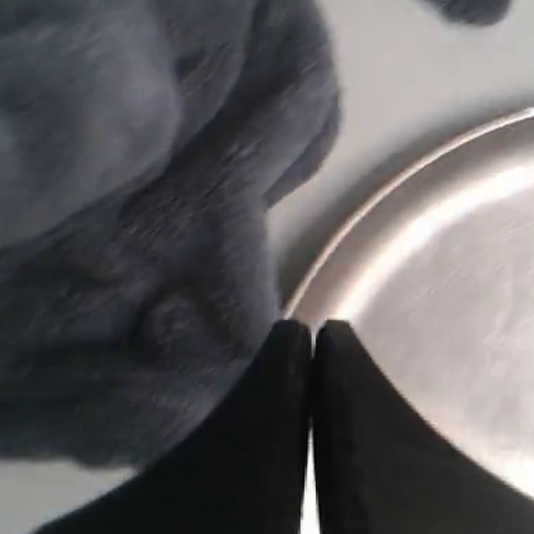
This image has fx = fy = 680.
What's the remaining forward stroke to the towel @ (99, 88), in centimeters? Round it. 6
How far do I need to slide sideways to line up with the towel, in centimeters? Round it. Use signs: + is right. -5
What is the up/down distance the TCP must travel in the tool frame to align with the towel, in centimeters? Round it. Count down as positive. -5
